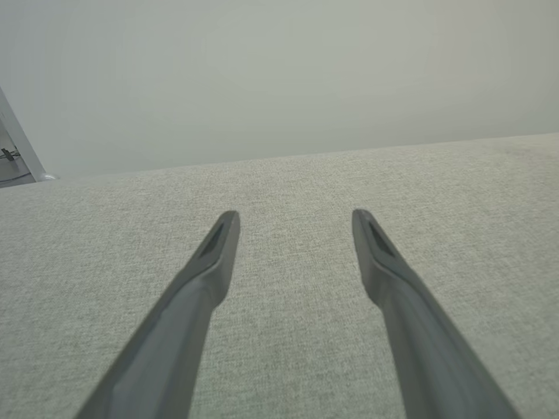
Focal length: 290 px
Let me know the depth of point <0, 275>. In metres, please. The depth of point <0, 275> is 0.178 metres.
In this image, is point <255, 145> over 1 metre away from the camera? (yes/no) No.
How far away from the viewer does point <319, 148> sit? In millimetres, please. The estimated depth of point <319, 148> from the camera is 549 millimetres.
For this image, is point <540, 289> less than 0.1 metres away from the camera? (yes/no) No.
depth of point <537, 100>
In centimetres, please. From where the picture was taken, point <537, 100> is about 52.7 centimetres away.
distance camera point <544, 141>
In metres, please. The camera sees point <544, 141> at a depth of 0.339 metres.
